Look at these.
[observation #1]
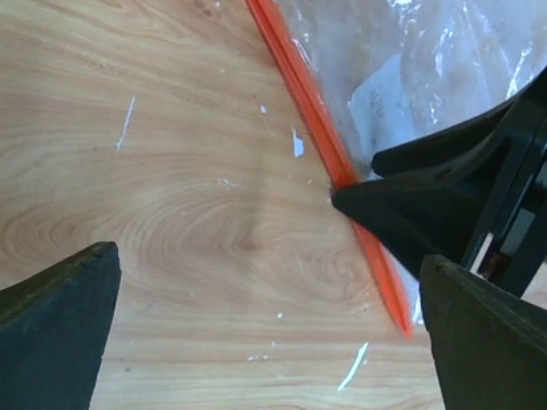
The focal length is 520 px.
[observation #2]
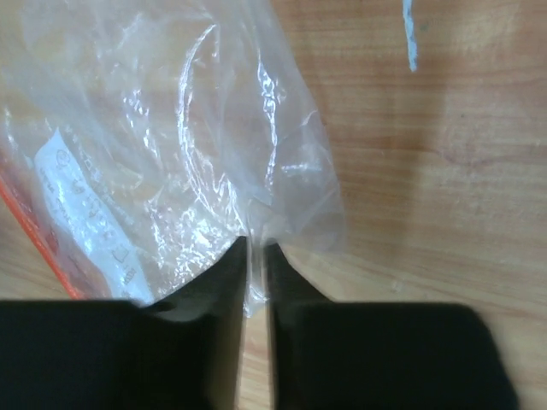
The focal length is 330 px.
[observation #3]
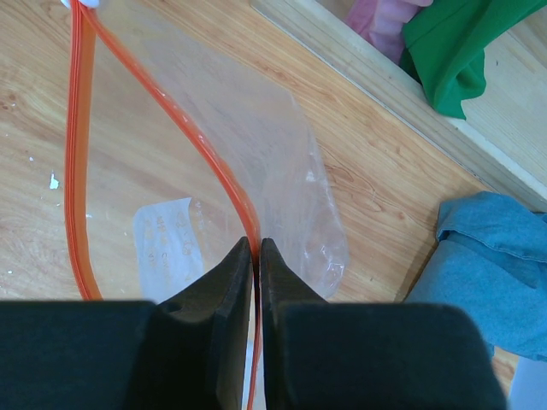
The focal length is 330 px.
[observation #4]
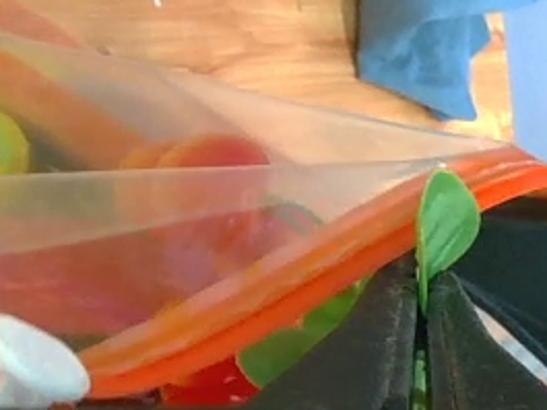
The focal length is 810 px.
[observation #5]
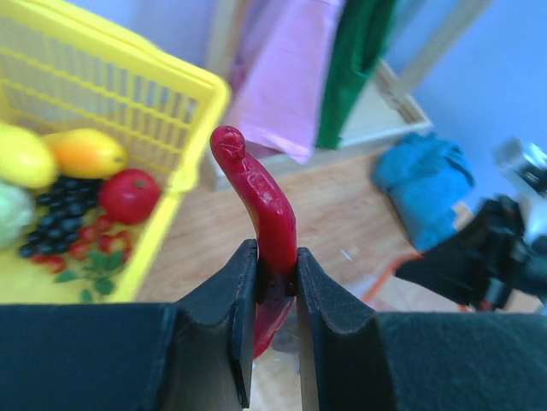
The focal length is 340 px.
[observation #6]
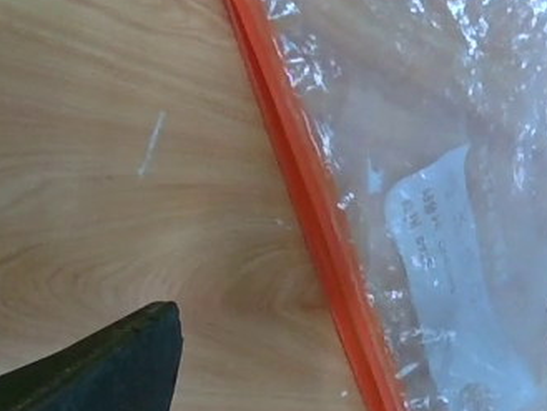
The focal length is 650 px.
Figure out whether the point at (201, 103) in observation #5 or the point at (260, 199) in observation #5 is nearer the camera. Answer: the point at (260, 199) in observation #5
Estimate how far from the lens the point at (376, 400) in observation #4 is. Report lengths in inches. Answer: 3.4 inches
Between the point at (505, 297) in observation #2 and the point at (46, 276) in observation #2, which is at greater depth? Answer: the point at (46, 276) in observation #2
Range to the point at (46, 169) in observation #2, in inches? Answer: 9.0 inches
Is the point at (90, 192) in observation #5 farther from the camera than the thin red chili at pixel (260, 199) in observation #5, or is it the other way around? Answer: the point at (90, 192) in observation #5
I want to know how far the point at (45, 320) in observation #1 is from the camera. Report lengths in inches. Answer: 4.1 inches
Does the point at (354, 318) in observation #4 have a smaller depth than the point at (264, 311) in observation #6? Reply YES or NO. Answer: YES
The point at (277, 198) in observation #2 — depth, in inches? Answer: 6.4 inches
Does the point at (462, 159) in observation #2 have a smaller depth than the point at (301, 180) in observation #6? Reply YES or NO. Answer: YES
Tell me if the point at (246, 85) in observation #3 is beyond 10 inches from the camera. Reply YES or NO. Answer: YES
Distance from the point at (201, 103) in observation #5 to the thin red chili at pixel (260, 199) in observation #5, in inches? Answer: 11.7 inches
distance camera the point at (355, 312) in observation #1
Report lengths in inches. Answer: 11.9 inches
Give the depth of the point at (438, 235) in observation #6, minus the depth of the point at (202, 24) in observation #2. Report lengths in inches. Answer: 5.1 inches
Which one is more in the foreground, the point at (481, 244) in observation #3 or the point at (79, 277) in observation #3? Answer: the point at (79, 277) in observation #3
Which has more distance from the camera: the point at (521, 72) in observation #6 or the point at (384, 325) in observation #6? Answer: the point at (521, 72) in observation #6
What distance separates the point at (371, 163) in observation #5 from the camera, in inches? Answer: 29.3 inches
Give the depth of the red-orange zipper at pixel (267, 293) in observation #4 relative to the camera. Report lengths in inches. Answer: 5.8 inches
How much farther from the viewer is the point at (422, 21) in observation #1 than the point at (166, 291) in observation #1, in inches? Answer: 4.5 inches
